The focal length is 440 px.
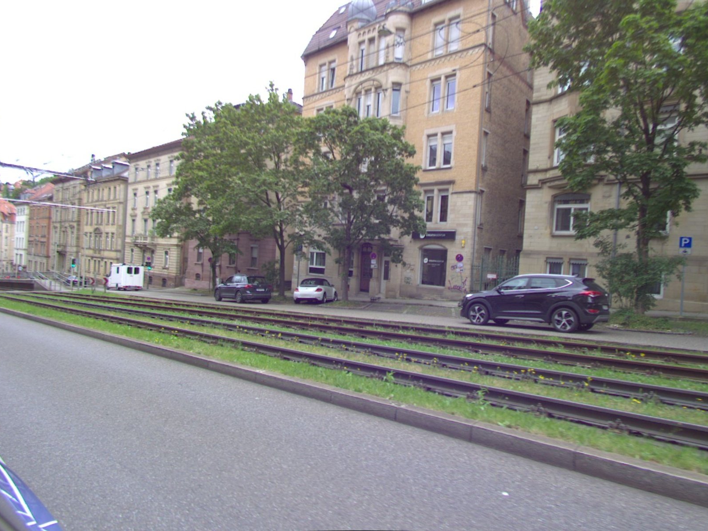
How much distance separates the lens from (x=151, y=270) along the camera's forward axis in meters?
53.4

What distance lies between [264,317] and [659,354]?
9978mm

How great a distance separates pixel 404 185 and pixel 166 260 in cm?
3913

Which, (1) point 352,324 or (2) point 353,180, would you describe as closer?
(1) point 352,324

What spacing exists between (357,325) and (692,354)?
7.66m

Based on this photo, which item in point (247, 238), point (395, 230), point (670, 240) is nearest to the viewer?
point (670, 240)

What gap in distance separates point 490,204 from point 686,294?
11053mm

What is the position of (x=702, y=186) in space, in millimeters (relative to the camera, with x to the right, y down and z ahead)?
(10224, -2248, 12742)

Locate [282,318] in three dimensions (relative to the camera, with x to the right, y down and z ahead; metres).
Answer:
(-2.08, 1.50, 12.91)

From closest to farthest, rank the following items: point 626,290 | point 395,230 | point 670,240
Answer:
1. point 626,290
2. point 670,240
3. point 395,230

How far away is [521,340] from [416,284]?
18.1m

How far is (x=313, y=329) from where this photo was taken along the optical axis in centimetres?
1132

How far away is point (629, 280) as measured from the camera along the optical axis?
14.6 m

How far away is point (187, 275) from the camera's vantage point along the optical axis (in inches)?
1847

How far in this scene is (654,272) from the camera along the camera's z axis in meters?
13.8

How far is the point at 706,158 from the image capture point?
14.7 m

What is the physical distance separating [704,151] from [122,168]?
214 feet

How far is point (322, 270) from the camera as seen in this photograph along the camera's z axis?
109 feet

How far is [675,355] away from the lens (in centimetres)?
745

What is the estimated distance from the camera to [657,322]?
13.6 meters

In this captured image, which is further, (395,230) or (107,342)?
(395,230)

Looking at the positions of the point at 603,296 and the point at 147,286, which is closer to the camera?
the point at 603,296

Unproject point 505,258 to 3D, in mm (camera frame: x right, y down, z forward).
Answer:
(9853, -452, 28392)
